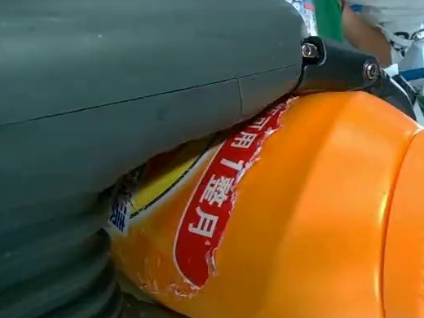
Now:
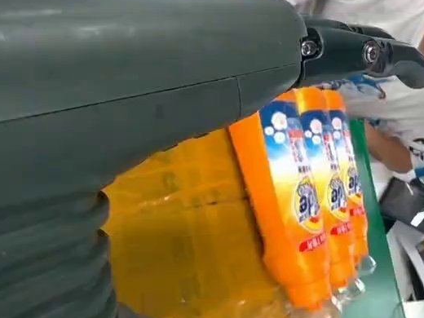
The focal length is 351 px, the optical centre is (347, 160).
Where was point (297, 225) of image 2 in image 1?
hidden
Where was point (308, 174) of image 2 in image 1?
hidden
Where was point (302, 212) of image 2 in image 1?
hidden
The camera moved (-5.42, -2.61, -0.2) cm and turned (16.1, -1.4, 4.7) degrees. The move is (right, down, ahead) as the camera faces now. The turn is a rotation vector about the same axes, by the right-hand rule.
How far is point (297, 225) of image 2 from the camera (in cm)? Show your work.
Same point in image 1: hidden, so can't triangulate
Depth by eye: about 36.7 cm
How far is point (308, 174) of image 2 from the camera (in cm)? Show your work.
Same point in image 1: hidden, so can't triangulate
Depth by eye: about 39.4 cm
